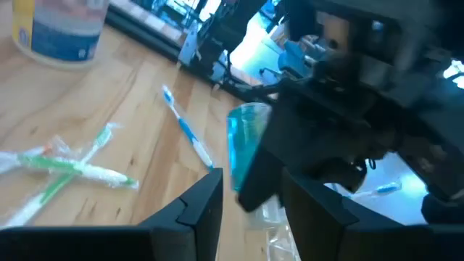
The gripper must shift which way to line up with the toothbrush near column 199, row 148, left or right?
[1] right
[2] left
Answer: 2
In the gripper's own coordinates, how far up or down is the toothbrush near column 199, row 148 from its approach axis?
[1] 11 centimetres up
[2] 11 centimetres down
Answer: 2
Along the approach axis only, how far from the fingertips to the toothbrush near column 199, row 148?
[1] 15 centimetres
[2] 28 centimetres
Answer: 2
